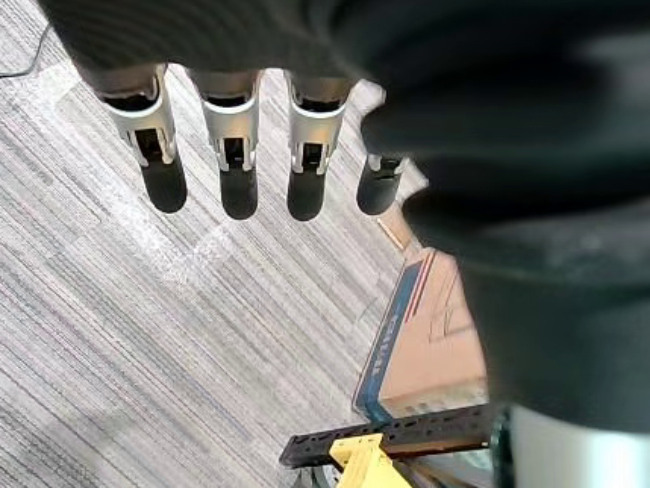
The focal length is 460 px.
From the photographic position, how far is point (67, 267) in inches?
23.92

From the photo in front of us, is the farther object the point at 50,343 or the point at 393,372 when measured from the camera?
the point at 393,372

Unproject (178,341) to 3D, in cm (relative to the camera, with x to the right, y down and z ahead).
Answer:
(-22.3, 14.9, 66.7)

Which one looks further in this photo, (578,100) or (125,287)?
(125,287)

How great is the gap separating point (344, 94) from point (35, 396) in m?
0.57

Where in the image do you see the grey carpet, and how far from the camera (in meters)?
(14, 303), 0.549 meters

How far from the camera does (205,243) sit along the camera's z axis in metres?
0.77

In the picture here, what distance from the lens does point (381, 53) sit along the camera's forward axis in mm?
58

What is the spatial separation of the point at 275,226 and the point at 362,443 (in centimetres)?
44.9

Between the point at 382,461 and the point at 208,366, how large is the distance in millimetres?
291

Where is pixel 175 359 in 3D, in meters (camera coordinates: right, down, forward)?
(-0.224, 0.173, 0.654)

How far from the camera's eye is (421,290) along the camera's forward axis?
100.3 centimetres

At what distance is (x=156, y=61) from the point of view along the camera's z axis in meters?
0.08

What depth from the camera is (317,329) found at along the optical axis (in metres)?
0.87

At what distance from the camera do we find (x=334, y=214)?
105.8cm

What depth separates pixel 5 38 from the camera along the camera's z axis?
67.8 centimetres

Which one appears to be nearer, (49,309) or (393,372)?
(49,309)

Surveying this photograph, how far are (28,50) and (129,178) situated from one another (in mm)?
237
